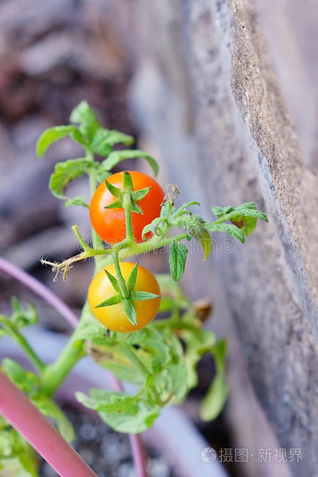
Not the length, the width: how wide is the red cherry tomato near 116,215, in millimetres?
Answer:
Around 26 millimetres
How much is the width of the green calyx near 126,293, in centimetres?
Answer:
Around 1.9 centimetres
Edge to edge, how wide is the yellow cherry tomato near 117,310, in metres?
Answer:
Around 0.023 metres
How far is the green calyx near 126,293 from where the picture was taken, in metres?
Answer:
Around 0.206 metres
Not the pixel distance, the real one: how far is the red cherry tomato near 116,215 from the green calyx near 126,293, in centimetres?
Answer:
Around 2.9 centimetres
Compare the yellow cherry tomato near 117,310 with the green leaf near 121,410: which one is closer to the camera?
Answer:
The yellow cherry tomato
